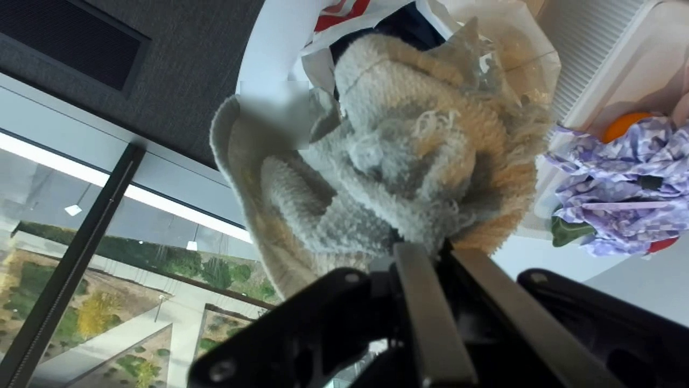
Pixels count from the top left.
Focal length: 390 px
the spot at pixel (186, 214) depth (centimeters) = 172.2
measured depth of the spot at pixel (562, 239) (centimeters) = 61.4
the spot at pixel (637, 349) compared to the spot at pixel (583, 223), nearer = spot at pixel (637, 349)
